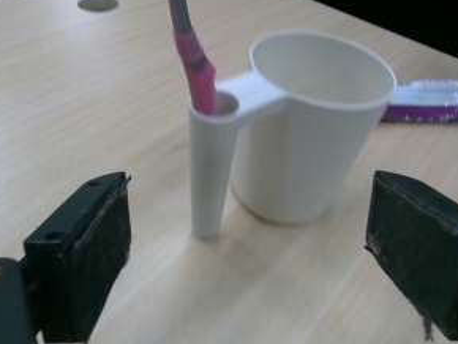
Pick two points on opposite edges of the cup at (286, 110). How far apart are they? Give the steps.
True span ~ 13.9 cm
Edges: (212, 236), (331, 35)
Span in the image = sqrt((331 - 212)**2 + (236 - 35)**2) = 234 px
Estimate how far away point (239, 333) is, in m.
0.175
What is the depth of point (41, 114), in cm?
27.5
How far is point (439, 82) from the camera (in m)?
0.314
